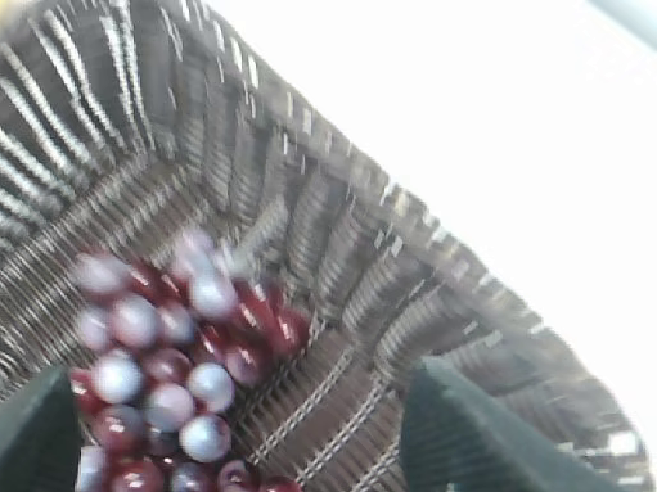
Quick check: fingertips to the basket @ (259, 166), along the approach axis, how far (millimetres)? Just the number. 169
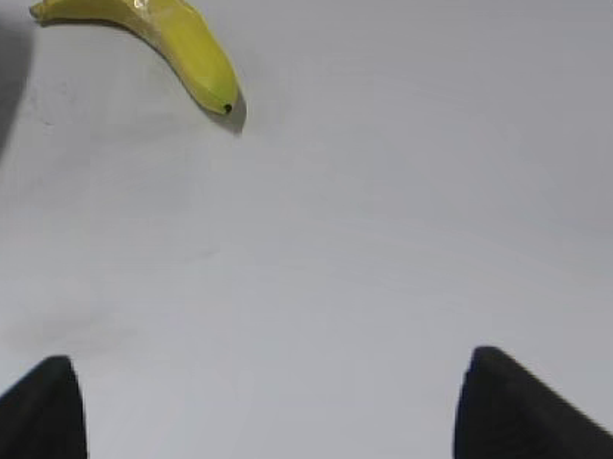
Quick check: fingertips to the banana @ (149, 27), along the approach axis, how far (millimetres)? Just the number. 400
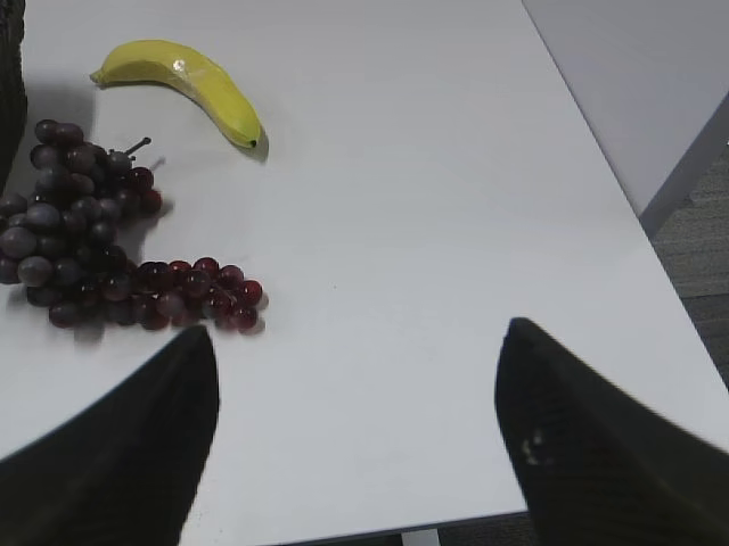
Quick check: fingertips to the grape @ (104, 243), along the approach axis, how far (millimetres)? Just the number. 234
